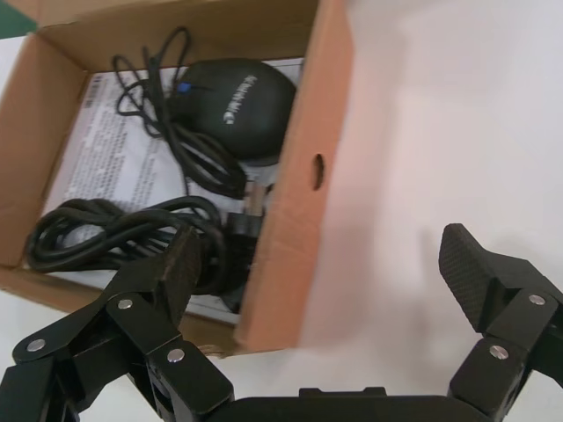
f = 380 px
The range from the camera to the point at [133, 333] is 89 mm.
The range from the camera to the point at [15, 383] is 79 mm.
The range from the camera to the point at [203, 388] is 73 mm.
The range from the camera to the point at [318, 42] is 179 mm.
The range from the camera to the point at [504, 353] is 77 mm.
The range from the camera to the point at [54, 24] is 276 mm.
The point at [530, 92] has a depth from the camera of 182 mm.
